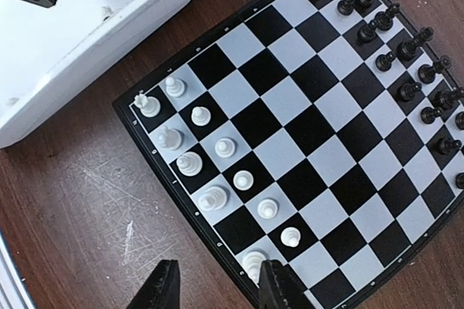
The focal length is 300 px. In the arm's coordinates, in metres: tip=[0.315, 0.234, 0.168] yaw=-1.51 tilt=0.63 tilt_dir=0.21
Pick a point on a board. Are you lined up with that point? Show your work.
Board: at (312, 129)
Going straight down, the gripper lands at: (237, 221)
Error right in the picture ≈ 0.064 m
Error up in the picture ≈ 0.073 m
Picture right, in the arm's axes = (cos(yaw), sin(yaw)) = (cos(-1.51), sin(-1.51)) = (0.061, -0.998)
Picture up, in the arm's axes = (-sin(yaw), cos(yaw)) = (0.998, 0.061)
Move = error right × picture right + error up × picture up = 0.064 × (0.061, -0.998) + 0.073 × (0.998, 0.061) = (0.077, -0.059) m
New position = tip + move = (0.315, 0.234) + (0.077, -0.059) = (0.392, 0.175) m
Distance to move = √(0.077² + (-0.059)²) = 0.097 m
Lined up (within 0.02 m)? 0.097 ≥ 0.02, so no
